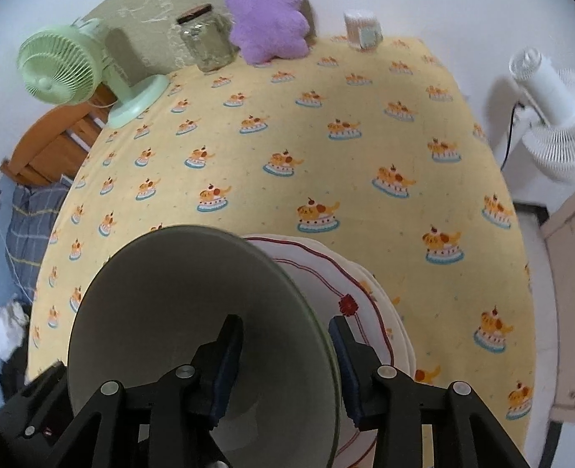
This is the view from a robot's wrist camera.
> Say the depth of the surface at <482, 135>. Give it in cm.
approx. 24.1 cm
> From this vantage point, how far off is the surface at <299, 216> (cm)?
approx. 24.1 cm
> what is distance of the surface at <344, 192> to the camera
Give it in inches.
approx. 9.5 in
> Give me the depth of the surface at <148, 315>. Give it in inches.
approx. 4.5 in
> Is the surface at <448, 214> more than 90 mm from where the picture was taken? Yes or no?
yes
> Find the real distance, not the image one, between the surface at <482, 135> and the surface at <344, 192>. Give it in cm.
approx. 21.3 cm
